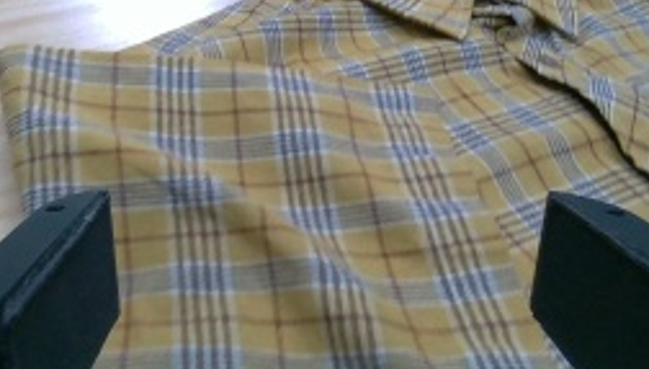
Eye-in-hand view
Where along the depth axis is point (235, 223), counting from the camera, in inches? 7.4 inches
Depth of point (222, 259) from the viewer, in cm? 18.4 centimeters
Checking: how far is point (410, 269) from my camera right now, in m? 0.196 meters
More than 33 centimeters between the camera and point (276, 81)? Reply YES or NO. NO
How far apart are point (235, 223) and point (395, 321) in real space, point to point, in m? 0.061 meters
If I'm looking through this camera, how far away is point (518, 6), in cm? 30.0 centimeters
